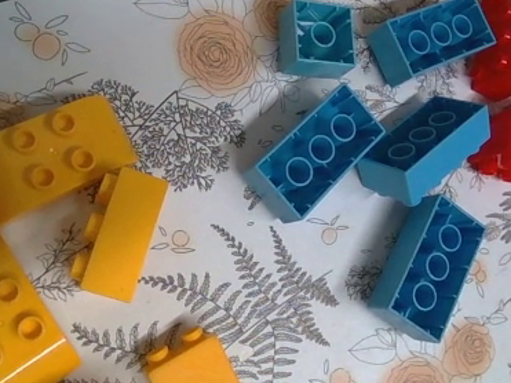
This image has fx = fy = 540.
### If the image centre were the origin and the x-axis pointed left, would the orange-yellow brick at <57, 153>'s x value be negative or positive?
positive

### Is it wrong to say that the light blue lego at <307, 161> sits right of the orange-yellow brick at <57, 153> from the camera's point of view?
no

